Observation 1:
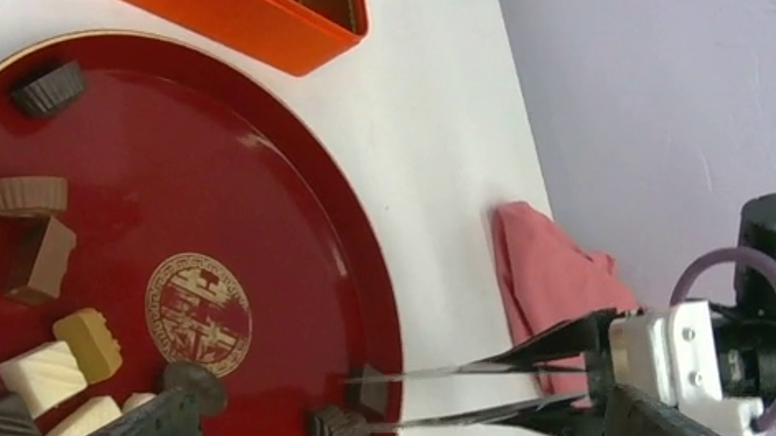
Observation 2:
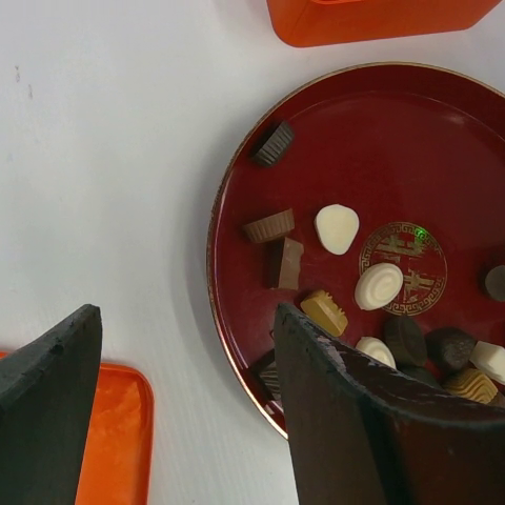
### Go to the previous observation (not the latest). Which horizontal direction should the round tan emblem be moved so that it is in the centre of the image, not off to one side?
right

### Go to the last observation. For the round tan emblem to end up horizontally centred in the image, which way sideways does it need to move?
left

